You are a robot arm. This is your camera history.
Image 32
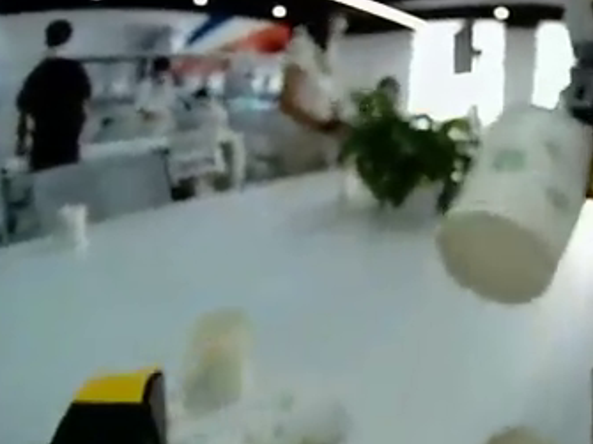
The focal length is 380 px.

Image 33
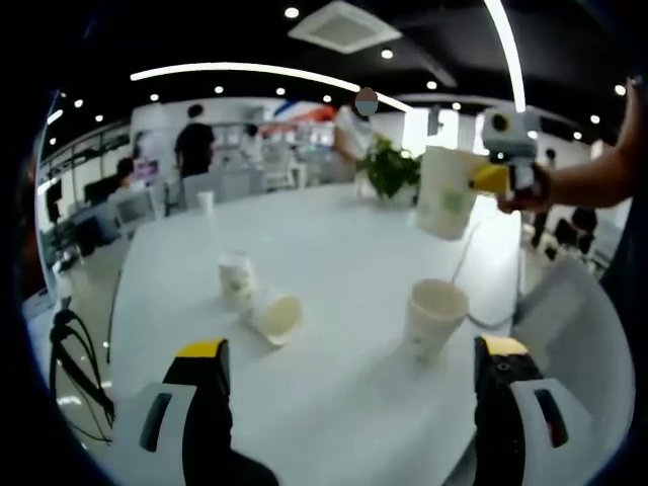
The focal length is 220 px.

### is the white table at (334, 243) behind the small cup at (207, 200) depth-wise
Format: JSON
{"value": false}

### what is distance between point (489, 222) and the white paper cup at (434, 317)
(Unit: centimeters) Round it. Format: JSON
{"value_cm": 96}

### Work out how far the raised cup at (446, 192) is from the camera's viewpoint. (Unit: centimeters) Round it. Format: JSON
{"value_cm": 16}

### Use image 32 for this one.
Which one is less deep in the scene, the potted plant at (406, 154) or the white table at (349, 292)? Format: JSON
{"value": "white table"}

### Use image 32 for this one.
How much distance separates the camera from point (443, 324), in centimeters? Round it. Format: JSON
{"value_cm": 49}

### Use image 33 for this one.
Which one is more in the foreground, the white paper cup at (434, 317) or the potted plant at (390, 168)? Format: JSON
{"value": "white paper cup"}

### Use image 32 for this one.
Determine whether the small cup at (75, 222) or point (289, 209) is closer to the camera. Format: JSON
{"value": "small cup at (75, 222)"}

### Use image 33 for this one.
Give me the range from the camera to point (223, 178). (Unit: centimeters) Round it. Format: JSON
{"value_cm": 94}

